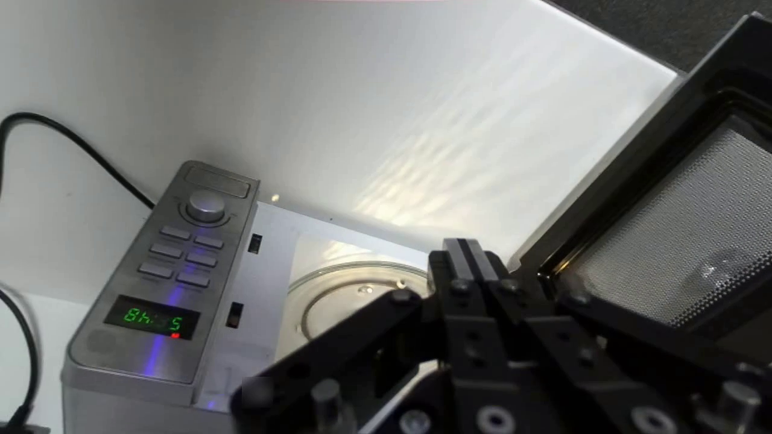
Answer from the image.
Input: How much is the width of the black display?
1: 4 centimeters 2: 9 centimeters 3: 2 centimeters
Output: 3: 2 centimeters
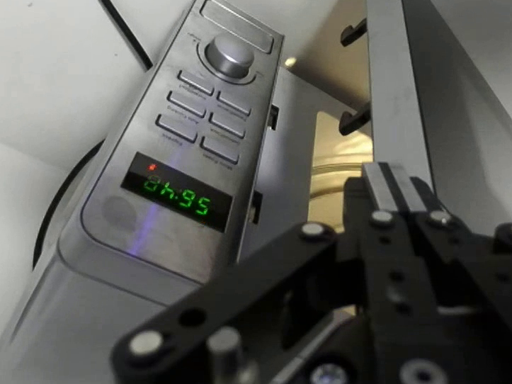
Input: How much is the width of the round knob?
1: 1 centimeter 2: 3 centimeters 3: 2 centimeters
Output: 2: 3 centimeters
